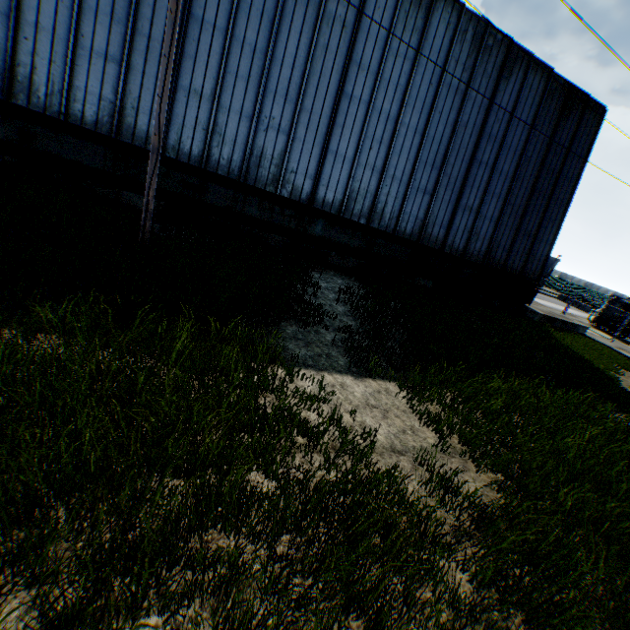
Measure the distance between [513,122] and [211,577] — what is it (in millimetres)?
20194

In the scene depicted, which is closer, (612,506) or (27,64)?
(612,506)

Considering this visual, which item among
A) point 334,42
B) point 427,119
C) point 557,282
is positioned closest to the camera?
point 334,42

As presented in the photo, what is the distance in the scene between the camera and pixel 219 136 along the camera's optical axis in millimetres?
11680

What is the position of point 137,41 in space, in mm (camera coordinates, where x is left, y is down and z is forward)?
(5812, -8936, 10305)

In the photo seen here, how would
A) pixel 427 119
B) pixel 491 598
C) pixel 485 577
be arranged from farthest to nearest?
pixel 427 119 → pixel 485 577 → pixel 491 598

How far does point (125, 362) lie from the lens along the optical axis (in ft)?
13.4

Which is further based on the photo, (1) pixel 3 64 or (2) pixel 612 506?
(1) pixel 3 64

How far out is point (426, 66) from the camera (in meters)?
13.4

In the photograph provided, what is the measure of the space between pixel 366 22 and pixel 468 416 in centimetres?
1477

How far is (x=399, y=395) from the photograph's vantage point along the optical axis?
6250 mm

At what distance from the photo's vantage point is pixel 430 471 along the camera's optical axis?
446 centimetres

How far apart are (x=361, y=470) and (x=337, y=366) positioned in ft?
9.03

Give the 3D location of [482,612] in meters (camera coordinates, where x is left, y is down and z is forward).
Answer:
(-1.64, 2.92, 3.09)

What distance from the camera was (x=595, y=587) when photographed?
3521 mm

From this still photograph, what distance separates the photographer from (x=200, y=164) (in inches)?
461

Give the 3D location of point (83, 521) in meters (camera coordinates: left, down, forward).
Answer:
(1.80, 1.60, 2.44)

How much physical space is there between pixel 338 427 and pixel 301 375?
4.52ft

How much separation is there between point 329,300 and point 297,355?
14.4 feet

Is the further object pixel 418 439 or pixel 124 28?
pixel 124 28

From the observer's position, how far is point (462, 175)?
15.2 meters

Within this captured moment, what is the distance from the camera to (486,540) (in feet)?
11.9

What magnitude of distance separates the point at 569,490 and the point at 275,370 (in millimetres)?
5087
